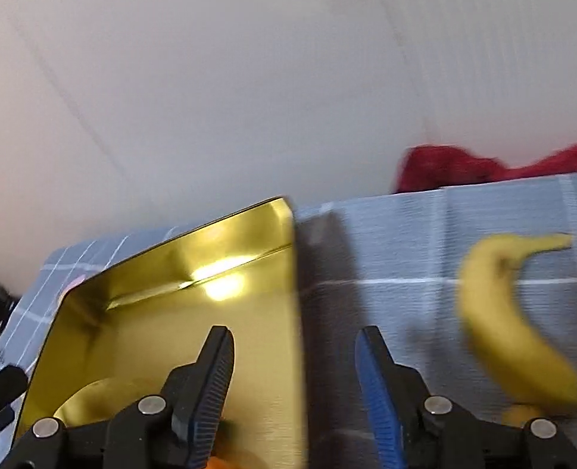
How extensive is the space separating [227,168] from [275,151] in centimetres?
6.8

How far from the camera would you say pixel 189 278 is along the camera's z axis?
0.336 m

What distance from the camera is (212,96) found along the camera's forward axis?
331 mm

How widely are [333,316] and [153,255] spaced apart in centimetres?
17.6

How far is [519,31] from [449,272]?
0.183m

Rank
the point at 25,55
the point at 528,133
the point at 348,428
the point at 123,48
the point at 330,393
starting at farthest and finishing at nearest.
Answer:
the point at 25,55
the point at 123,48
the point at 528,133
the point at 330,393
the point at 348,428

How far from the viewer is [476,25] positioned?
0.206 m

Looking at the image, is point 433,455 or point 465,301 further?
point 465,301

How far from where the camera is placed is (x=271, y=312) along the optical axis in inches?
10.52

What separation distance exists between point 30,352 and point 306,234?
42.2cm

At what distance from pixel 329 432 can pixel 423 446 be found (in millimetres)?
131

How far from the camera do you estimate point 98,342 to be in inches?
13.38

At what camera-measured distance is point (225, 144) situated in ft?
1.223

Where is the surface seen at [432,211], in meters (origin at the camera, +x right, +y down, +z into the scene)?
(0.109, -0.018, 0.263)

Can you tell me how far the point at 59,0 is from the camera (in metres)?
0.279

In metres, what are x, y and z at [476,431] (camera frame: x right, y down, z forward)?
(0.039, 0.040, 0.060)

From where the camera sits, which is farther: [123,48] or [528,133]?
[123,48]

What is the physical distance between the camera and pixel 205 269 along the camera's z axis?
32.7 cm

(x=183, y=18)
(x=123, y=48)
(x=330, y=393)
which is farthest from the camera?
(x=123, y=48)

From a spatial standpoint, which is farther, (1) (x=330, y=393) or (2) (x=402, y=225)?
(2) (x=402, y=225)

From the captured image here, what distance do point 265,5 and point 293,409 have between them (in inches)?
11.39

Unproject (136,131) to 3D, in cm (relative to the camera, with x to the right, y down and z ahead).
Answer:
(-18.0, -12.3, 39.7)

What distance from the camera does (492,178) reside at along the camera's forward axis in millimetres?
270
